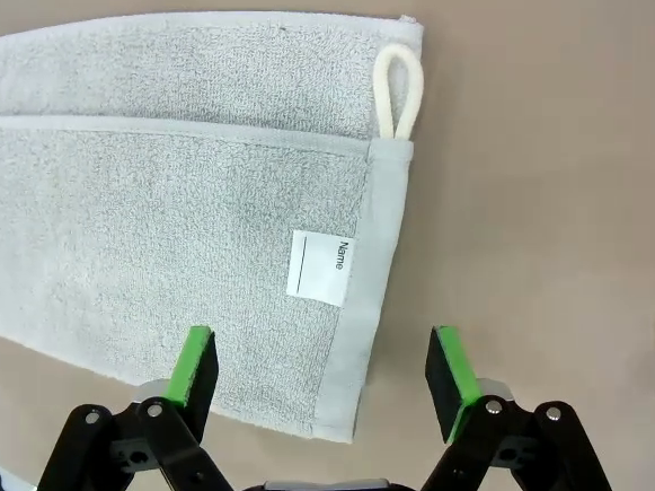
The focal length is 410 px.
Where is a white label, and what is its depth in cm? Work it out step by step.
Location: (321, 257)
Opposite edges: (290, 263), (349, 273)
Apparent size = √((349 − 290)² + (273 − 263)²) = 60 px
Actual size ≈ 2.7 cm
Depth = focal length × actual size ÷ apparent size = 410 × 2.7 ÷ 60 = 18.4 cm
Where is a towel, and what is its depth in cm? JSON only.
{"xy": [141, 161], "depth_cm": 17.7}
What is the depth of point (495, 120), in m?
0.150
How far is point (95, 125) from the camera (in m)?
0.173
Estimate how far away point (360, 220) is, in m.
0.171
